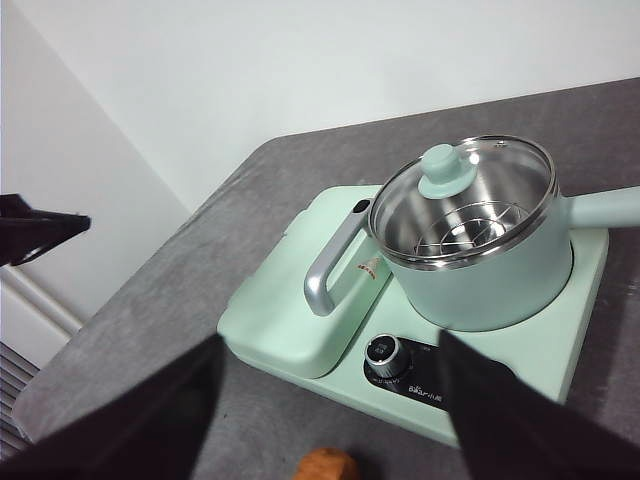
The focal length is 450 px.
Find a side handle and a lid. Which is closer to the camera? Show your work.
Side handle: pixel (316, 294), depth: about 42.6 cm
Lid: pixel (470, 199), depth: about 37.3 cm
Comparison: 37.3 < 42.6
Closer to the camera: lid
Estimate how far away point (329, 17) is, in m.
0.804
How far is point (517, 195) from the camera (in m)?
0.369
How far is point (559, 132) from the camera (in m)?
0.610
